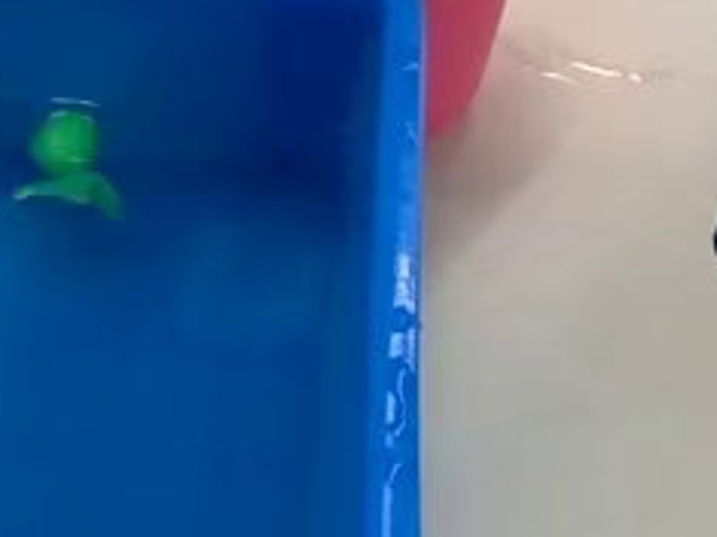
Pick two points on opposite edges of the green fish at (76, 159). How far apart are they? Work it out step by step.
Actual span ≈ 2.5 cm
Edges: (69, 200), (85, 113)
Apparent span = √((85 - 69)² + (200 - 113)²) = 88 px
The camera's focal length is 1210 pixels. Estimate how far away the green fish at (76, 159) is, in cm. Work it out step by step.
Distance = focal length · actual span / apparent span = 1210 · 2.5 / 88 = 34.4 cm
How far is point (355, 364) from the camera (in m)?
0.239
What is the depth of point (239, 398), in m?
0.295
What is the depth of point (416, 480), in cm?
20.9
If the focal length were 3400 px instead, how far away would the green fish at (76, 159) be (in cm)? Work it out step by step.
Distance = focal length · actual span / apparent span = 3400 · 2.5 / 88 = 96.6 cm
